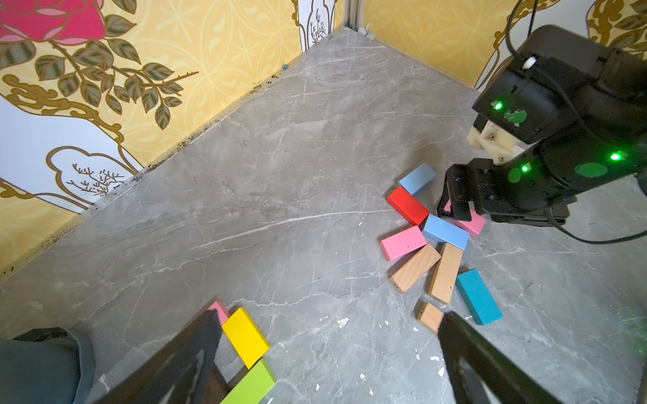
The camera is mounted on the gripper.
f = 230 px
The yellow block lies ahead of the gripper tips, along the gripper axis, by 0.115 metres.
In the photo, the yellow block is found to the left of the gripper.
